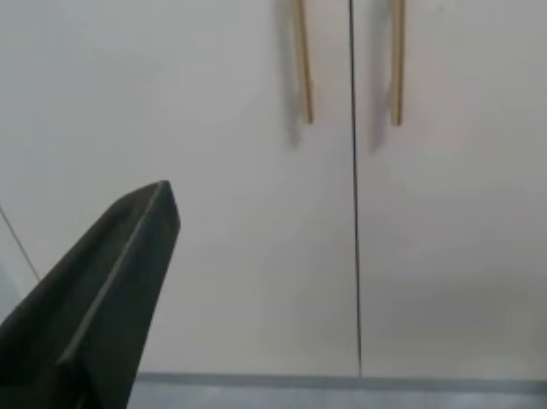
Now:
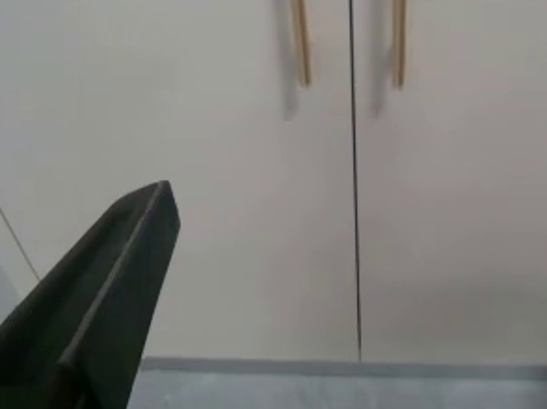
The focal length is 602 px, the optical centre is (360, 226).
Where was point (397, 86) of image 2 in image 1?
[396, 120]
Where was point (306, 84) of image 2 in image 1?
[309, 122]
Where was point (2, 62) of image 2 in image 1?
[17, 96]
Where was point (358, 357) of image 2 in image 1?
[357, 370]
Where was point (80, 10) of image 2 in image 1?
[93, 49]
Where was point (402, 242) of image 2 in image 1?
[401, 264]
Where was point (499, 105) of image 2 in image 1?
[494, 137]
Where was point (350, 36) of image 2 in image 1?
[351, 73]
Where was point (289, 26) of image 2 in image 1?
[292, 65]
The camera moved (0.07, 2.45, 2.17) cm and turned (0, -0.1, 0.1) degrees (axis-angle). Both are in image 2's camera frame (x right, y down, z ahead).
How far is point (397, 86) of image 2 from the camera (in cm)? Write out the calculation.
Match in image 1: (396, 120)
Lens distortion: small
Corrected for the turn = (396, 120) rotated by (0, 0.1, -0.1) degrees = (397, 120)
Shift in y = 120 - 86 = 34 px
Pixels from centre = 120 - 226 = -106 px
Depth = (focal length · move down - pixels from centre · move ahead) / shift = (602 · 2.45 - (-106) · 2.17) / 34 = (1474.9 - (-230.02)) / 34 = 1704.92 / 34 = 50.1 cm
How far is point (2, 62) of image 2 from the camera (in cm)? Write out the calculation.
Match in image 1: (17, 96)
Lens distortion: too large to triangulate
Depth ≈ 48.9 cm
